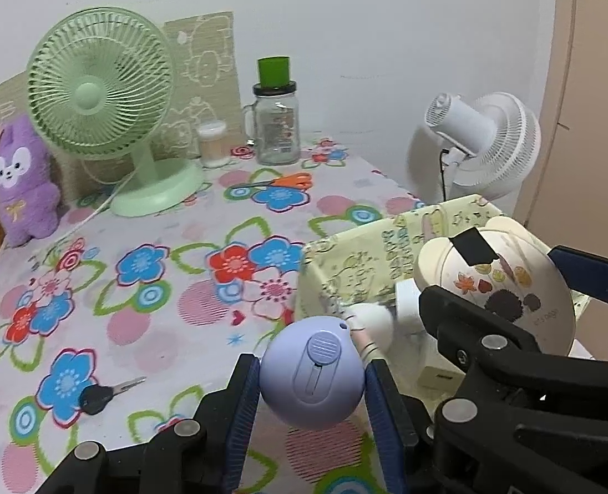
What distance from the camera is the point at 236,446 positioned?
0.078 m

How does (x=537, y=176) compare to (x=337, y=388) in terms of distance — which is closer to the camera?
(x=337, y=388)

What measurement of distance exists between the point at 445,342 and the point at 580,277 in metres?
0.088

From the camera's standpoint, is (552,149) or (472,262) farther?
(552,149)

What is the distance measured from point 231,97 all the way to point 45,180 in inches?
14.93

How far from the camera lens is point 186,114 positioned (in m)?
0.593

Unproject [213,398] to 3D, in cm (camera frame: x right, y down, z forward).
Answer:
(-2.6, 4.3, 8.9)

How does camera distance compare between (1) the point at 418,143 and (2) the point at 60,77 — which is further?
(1) the point at 418,143

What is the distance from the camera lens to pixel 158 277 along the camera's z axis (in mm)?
375

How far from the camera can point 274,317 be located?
1.061 ft

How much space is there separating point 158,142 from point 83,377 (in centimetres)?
47.2

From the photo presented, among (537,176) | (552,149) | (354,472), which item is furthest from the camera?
(537,176)

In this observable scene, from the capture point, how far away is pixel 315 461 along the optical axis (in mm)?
212

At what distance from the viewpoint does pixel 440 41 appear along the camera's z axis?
0.703 meters

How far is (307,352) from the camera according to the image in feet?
0.382

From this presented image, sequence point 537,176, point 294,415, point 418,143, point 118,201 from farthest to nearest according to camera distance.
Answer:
point 537,176
point 418,143
point 118,201
point 294,415

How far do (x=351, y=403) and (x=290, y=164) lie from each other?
0.518 m

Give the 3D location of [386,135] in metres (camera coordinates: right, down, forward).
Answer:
(0.207, -0.284, 0.815)

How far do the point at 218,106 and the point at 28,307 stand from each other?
1.593 ft

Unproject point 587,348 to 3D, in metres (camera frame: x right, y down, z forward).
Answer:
(1.133, 0.374, 0.968)

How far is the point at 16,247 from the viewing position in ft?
1.503

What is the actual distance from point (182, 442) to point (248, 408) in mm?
30

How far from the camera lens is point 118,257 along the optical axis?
1.350 feet
